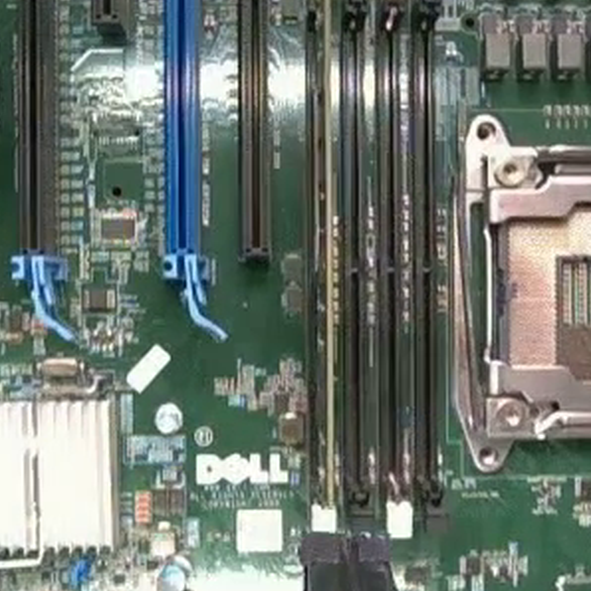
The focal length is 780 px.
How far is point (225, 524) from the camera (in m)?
0.228
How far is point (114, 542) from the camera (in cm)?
22.0
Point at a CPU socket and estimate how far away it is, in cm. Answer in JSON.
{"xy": [582, 252], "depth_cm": 22.8}
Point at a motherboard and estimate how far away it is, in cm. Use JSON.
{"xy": [344, 223], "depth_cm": 22.6}
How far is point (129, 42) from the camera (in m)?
0.226
